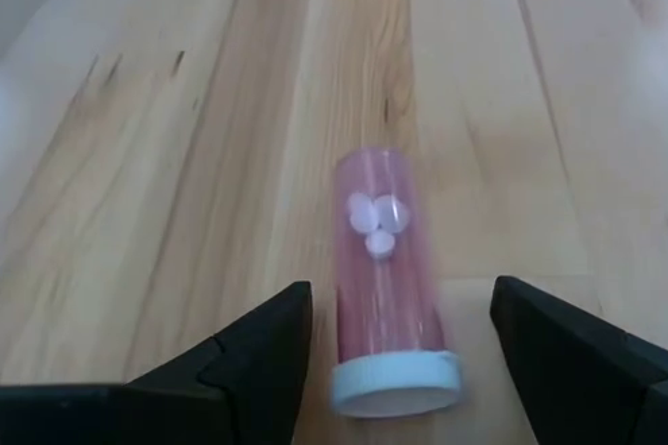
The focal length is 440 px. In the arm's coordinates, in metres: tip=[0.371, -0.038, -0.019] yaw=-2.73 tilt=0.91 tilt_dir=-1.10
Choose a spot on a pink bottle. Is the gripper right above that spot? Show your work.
Pink bottle: pixel (386, 281)
Spot straight below the gripper: (403, 300)
Error right in the picture ≈ -0.004 m
Error up in the picture ≈ -0.004 m
Picture right, in the arm's axes = (cos(yaw), sin(yaw)) = (cos(-2.73), sin(-2.73)) = (-0.916, -0.400)
Picture up, in the arm's axes = (-sin(yaw), cos(yaw)) = (0.400, -0.916)
Move = error right × picture right + error up × picture up = -0.004 × (-0.916, -0.400) + (-0.004) × (0.400, -0.916) = (0.002, 0.005) m
New position = tip + move = (0.371, -0.038) + (0.002, 0.005) = (0.373, -0.033) m
Length of the move = √(0.002² + 0.005²) = 0.005 m
Lined up (within 0.02 m)? 0.005 < 0.02, so yes
